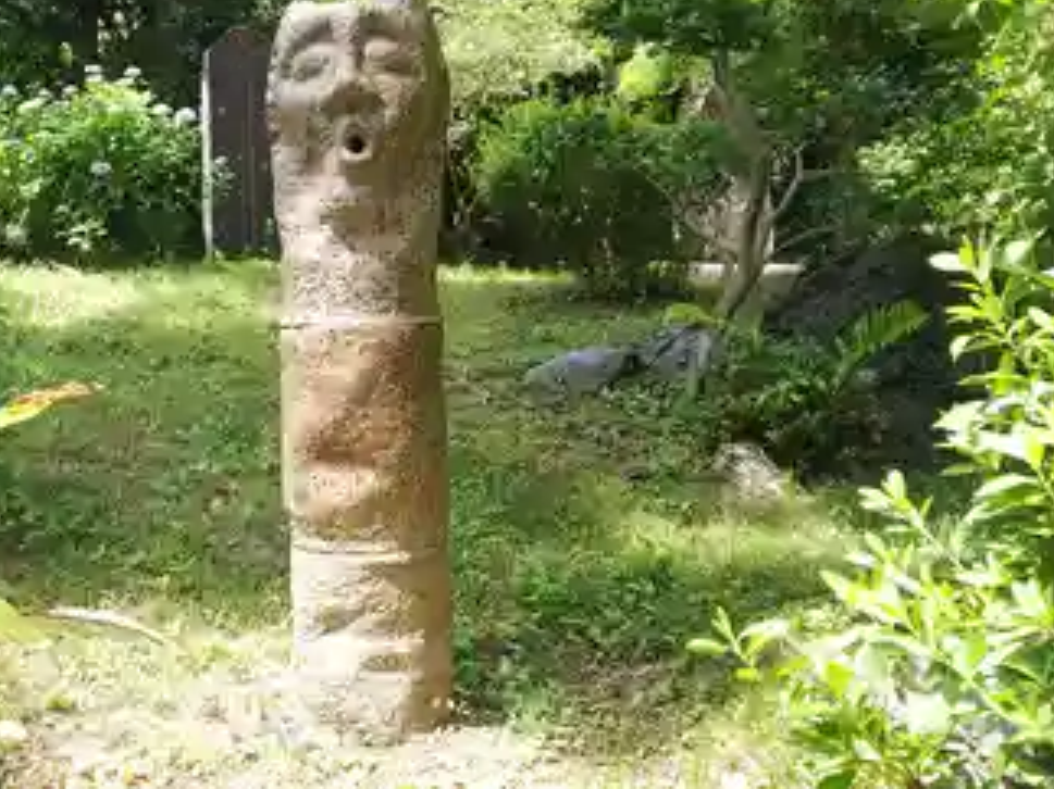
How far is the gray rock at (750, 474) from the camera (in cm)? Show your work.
Edge pixels: (722, 445), (778, 499)
Real size ~ 31.7 cm
Size in the image = sqrt((778 - 722)**2 + (499 - 445)**2) = 78 px
Focal length ~ 1420 px
Depth = focal length * real size / size in the image = 1420 * 31.7 / 78 = 577.1 cm
